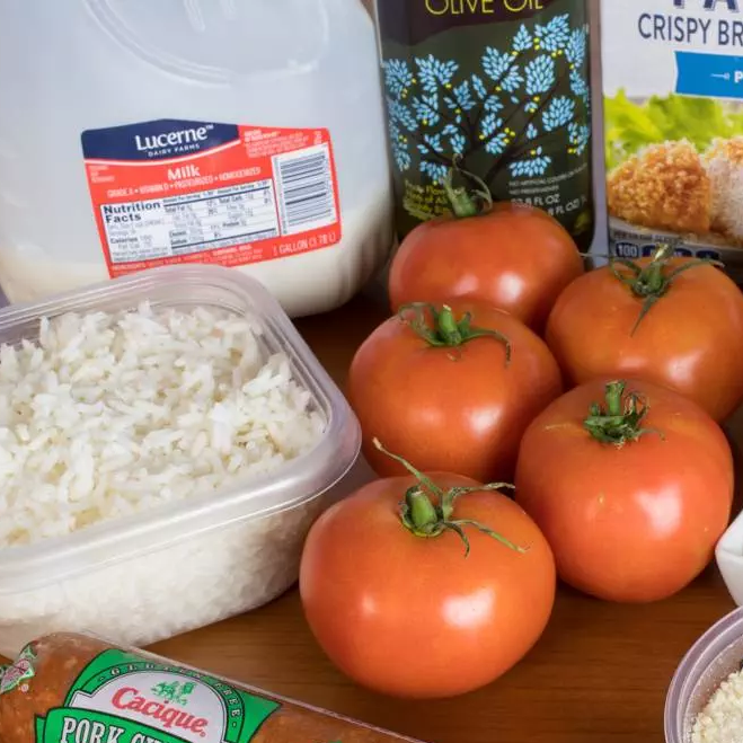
Comparing how far the ripe red tomato @ (427, 584) and point (459, 32) are from the camera, the farther is point (459, 32).
From the look of it, point (353, 33) is 78 cm from the camera.
Point (153, 353) appears at a camera distance of 72 cm.
